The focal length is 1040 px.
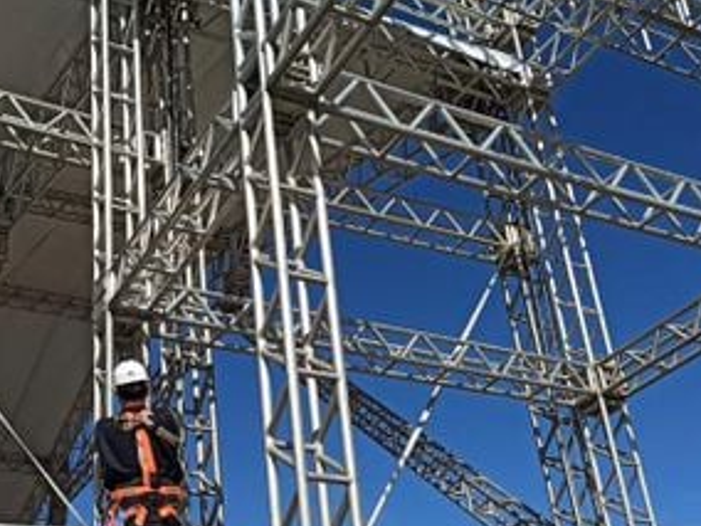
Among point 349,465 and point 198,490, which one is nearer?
point 349,465

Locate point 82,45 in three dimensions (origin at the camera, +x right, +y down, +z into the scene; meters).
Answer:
(-3.30, -2.65, 12.95)

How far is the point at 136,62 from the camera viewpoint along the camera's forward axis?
37.5 ft

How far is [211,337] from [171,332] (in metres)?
0.42

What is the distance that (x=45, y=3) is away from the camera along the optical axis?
492 inches

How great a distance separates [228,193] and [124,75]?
3239 mm

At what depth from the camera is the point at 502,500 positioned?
13764 millimetres

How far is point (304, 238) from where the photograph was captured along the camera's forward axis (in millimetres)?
7762

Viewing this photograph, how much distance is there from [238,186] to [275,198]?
48.6 inches

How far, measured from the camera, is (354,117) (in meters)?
7.94

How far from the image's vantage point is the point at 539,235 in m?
14.8

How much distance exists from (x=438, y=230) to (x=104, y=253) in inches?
189

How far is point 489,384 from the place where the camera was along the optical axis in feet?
43.8

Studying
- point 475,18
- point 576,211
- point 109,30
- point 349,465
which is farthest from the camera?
point 475,18

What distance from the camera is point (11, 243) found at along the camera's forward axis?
15.1 metres

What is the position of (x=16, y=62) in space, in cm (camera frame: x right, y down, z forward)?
(-419, -248, 1312)

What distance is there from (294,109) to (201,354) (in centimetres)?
420

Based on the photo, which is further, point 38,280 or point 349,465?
point 38,280

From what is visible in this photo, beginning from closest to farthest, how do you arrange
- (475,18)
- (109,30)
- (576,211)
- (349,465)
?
1. (349,465)
2. (576,211)
3. (109,30)
4. (475,18)

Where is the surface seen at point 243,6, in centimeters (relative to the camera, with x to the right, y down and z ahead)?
(-95, -223, 929)

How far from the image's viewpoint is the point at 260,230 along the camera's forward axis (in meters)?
7.48

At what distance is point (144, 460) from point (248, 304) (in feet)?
11.9

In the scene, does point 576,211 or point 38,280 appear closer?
point 576,211
